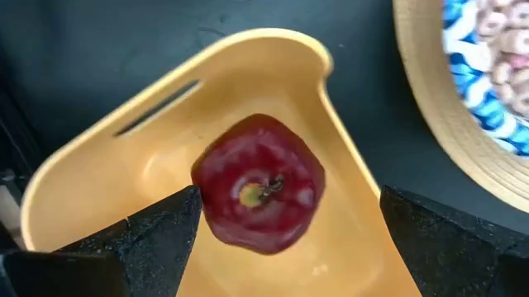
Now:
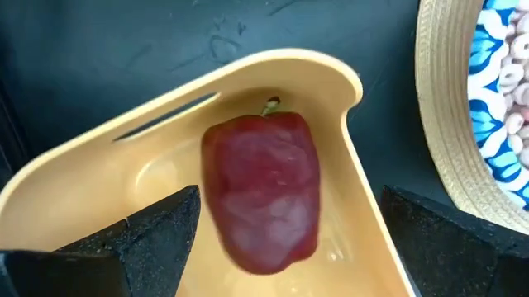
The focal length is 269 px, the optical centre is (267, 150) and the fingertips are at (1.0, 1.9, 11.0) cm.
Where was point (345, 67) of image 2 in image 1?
[309, 39]
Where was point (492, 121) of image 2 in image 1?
[471, 72]
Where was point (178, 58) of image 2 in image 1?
[168, 55]
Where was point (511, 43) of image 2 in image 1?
out of view
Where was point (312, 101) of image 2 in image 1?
[291, 76]
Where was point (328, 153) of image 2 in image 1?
[315, 124]
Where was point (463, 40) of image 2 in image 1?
out of view
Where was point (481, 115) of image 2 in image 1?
[460, 67]
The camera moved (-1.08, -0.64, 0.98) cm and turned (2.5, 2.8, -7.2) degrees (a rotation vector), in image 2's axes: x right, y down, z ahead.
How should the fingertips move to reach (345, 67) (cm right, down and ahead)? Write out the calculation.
Match in image 1: (309, 39)
Lens distortion: small
Corrected for the turn = (309, 39) rotated by (-2.5, -2.8, 7.2) degrees = (308, 58)
Shift in x = 308 - 345 = -37 px
Pixels from centre = 308 - 267 = 41 px
Depth = (focal length · move right - pixels from centre · move ahead) / shift = (269 · (-1.08) - 41 · 0.98) / (-37) = (-290.52 - 40.18) / (-37) = -330.7 / (-37) = 8.9 cm
Right of the camera = (x - centre x) · depth / focal length = (345 - 267) · 8.9 / 269 = 2.6 cm
Down from the camera = (y - centre y) · depth / focal length = (67 - 150) · 8.9 / 269 = -2.7 cm
From the fingertips = (right, down, depth) - fingertips = (2.6, -2.7, 8.9) - (1.0, 1.9, 11.0) = (1.6, -4.6, -2.1) cm
If I closed now, would that point be between the fingertips? no
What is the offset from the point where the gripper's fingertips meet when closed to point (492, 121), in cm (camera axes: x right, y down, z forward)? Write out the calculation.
Match in image 1: (471, 72)
Lens distortion: small
Corrected for the turn = (471, 72) rotated by (-2.5, -2.8, 7.2) degrees = (456, 111)
Shift in x = 456 - 492 = -36 px
Pixels from centre = 456 - 267 = 189 px
Depth = (focal length · move right - pixels from centre · move ahead) / shift = (269 · (-1.08) - 189 · 0.98) / (-36) = (-290.52 - 185.22) / (-36) = -475.74 / (-36) = 13.2 cm
Right of the camera ≈ 11.2 cm
Down from the camera ≈ -1.5 cm
From the fingertips = (right, down, depth) - fingertips = (11.2, -1.5, 13.2) - (1.0, 1.9, 11.0) = (10.2, -3.4, 2.2) cm
If I closed now, would that point be between the fingertips? no
